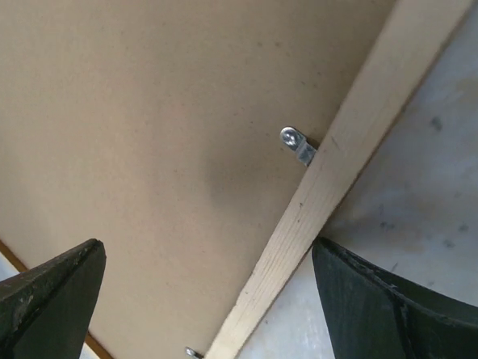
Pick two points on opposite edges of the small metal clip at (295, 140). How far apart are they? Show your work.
Actual span ≈ 1.6 cm
Edge pixels: (284, 127), (311, 159)
Span in pixels = sqrt((311 - 284)^2 + (159 - 127)^2) = 42 px
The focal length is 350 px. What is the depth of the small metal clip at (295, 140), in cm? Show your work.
Distance from the camera = focal length * actual span / span in pixels = 350 * 1.6 / 42 = 13.3 cm
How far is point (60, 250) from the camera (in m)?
0.314
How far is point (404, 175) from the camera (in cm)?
11.9
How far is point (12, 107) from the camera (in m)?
0.263
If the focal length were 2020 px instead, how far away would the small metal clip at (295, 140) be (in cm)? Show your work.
Distance from the camera = focal length * actual span / span in pixels = 2020 * 1.6 / 42 = 77.0 cm
